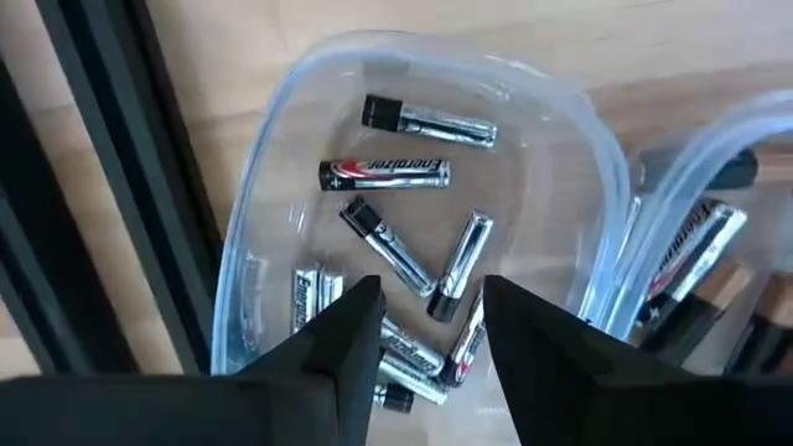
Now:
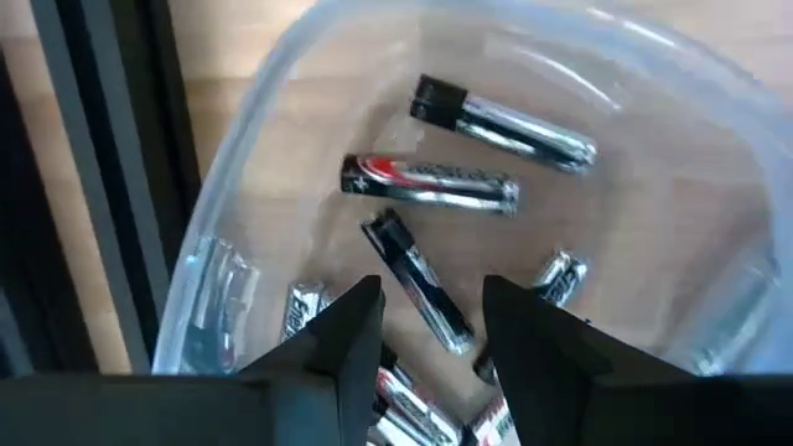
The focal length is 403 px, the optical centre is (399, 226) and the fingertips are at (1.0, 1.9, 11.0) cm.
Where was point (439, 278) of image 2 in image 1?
[403, 244]
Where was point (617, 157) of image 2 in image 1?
[512, 132]
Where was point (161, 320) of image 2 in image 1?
[211, 326]
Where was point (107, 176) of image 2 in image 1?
[138, 201]
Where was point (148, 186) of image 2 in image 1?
[171, 208]
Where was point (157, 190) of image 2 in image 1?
[181, 209]
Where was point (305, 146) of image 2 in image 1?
[291, 160]
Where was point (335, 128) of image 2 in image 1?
[310, 142]
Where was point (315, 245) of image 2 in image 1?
[307, 234]
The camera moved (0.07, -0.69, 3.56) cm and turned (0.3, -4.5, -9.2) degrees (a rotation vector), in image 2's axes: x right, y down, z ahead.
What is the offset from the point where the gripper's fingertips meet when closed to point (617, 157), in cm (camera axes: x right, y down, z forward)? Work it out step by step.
Same point in image 1: (512, 132)
Lens distortion: small
Without the rotation = (512, 132) rotated by (-0.3, 4.5, 9.2) degrees = (561, 154)
Parallax in x = 561 - 617 = -56 px
Pixels from centre = 561 - 399 = 162 px
Depth = (focal length · move right - pixels from centre · move ahead) / parallax = (403 · 0.07 - 162 · 3.56) / (-56) = (28.21 - 576.72) / (-56) = -548.51 / (-56) = 9.8 cm
Right of the camera = (x - centre x) · depth / focal length = (617 - 399) · 9.8 / 403 = 5.3 cm
Down from the camera = (y - centre y) · depth / focal length = (157 - 226) · 9.8 / 403 = -1.7 cm
Offset = (right, down, depth) - fingertips = (5.3, -1.7, 9.8) - (1.0, 1.9, 11.0) = (4.3, -3.6, -1.2) cm
Between the fingers? no
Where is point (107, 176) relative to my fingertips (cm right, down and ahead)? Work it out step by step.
Same point in image 1: (138, 201)
Lens distortion: small
Without the rotation = (138, 201) rotated by (-0.3, 4.5, 9.2) degrees = (188, 167)
Parallax in x = 188 - 107 = 81 px
Pixels from centre = 188 - 399 = -211 px
Depth = (focal length · move right - pixels from centre · move ahead) / parallax = (403 · 0.07 - (-211) · 3.56) / 81 = (28.21 - (-751.16)) / 81 = 779.37 / 81 = 9.6 cm
Right of the camera = (x - centre x) · depth / focal length = (107 - 399) · 9.6 / 403 = -7.0 cm
Down from the camera = (y - centre y) · depth / focal length = (176 - 226) · 9.6 / 403 = -1.2 cm
Offset = (right, down, depth) - fingertips = (-7.0, -1.2, 9.6) - (1.0, 1.9, 11.0) = (-8.0, -3.1, -1.4) cm
Between the fingers? no
